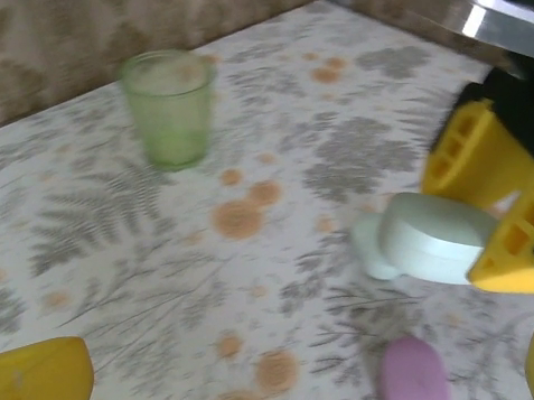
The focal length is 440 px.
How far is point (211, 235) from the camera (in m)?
0.376
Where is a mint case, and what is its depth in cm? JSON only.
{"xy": [436, 238], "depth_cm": 17.3}
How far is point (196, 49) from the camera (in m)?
0.610
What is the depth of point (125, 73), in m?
0.387
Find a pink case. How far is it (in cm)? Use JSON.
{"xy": [417, 383], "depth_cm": 27.1}
